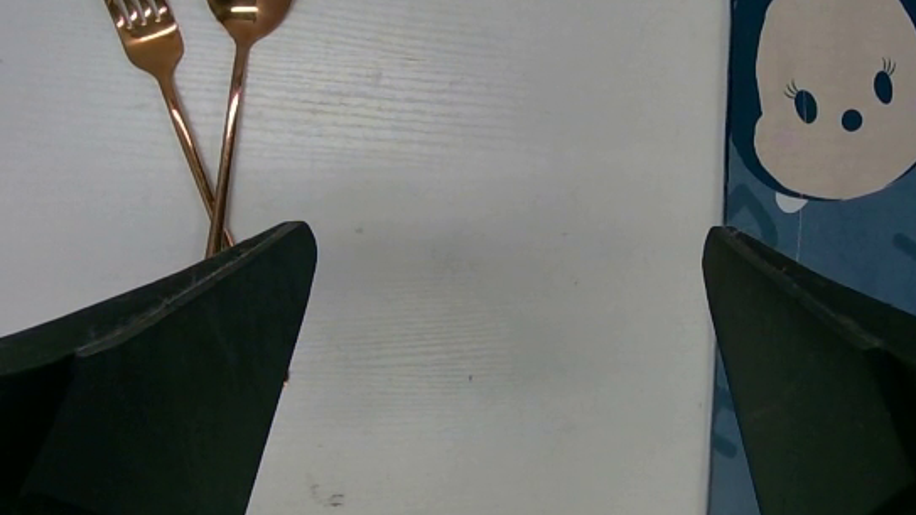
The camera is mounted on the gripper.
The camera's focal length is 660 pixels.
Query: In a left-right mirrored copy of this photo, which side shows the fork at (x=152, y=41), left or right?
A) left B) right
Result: B
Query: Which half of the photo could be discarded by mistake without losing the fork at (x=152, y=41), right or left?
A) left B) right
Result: B
